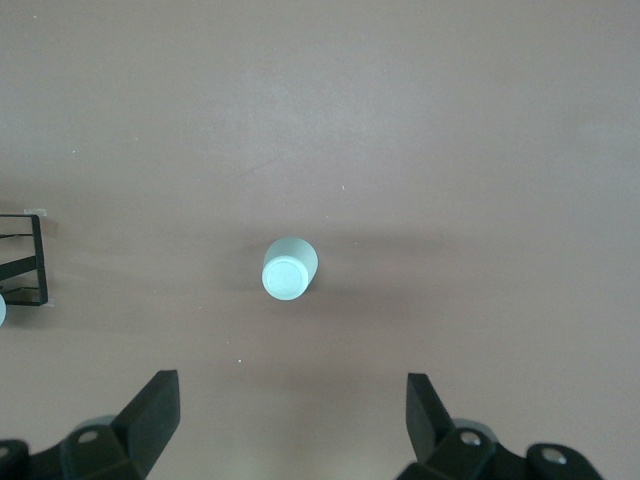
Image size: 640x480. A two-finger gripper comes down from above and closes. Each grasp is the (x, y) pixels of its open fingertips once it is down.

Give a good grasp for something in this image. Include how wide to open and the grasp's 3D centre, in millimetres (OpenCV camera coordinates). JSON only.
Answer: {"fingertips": [[258, 259], [317, 278]], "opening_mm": 80, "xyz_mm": [-44, 35, 494]}

